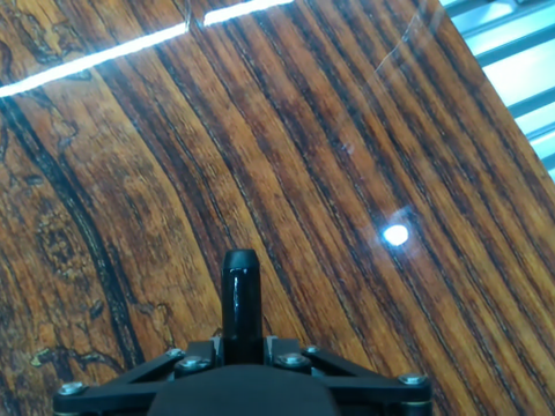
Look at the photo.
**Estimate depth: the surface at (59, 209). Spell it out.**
Three hundred one millimetres

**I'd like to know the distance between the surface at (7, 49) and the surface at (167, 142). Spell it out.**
One hundred fifteen millimetres

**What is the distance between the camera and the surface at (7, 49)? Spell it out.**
Three hundred fifteen millimetres

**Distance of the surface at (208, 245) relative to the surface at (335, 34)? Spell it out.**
One hundred sixty-one millimetres

